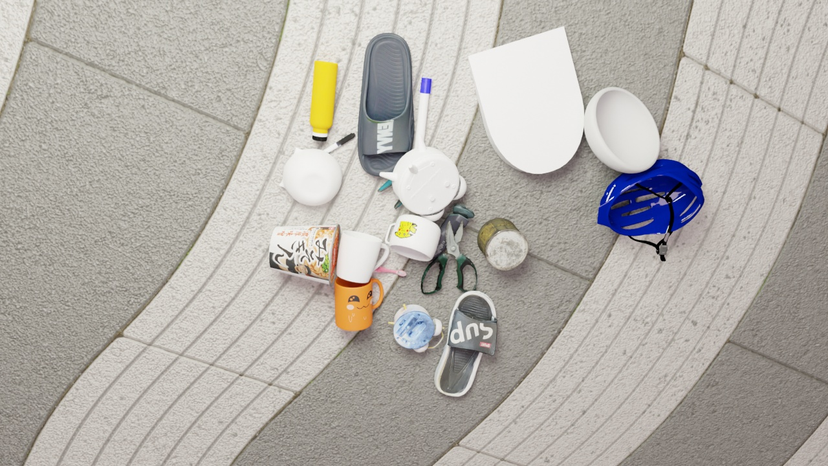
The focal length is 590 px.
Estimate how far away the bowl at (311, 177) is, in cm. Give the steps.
Edges: (281, 177), (342, 177)
Physical span across the line of sight ≈ 11.7 cm
Apparent span = 342 - 281 = 61 px
Depth = focal length × physical span / apparent span = 590 × 11.7 / 61 = 113.2 cm
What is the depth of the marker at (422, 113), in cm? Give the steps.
Edges: (426, 77), (418, 148)
Physical span across the line of sight ≈ 13.9 cm
Apparent span = √((426 - 418)² + (148 - 77)²) = 71 px
Depth = focal length × physical span / apparent span = 590 × 13.9 / 71 = 115.5 cm
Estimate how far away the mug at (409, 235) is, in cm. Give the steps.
Edges: (389, 228), (437, 245)
Physical span across the line of sight ≈ 10.3 cm
Apparent span = √((437 - 389)² + (245 - 228)²) = 51 px
Depth = focal length × physical span / apparent span = 590 × 10.3 / 51 = 119.2 cm
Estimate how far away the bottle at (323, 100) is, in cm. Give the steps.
Edges: (327, 61), (319, 141)
Physical span across the line of sight ≈ 14.9 cm
Apparent span = √((327 - 319)² + (141 - 61)²) = 80 px
Depth = focal length × physical span / apparent span = 590 × 14.9 / 80 = 109.9 cm
